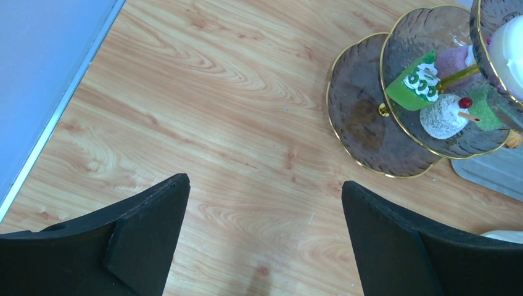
Facing the lens head-on, would the green cake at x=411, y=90 be off to your left or right? left
For someone looking through this camera's viewfinder, is the green cake on their left or right? right
Should a person facing the camera turn left to look at the red cherry at x=465, y=102? yes
